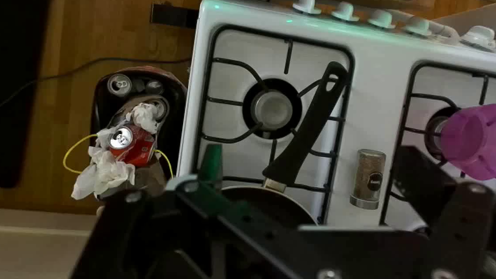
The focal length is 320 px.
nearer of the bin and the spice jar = The spice jar.
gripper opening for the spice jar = 4.2 cm.
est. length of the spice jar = 9.7 cm.
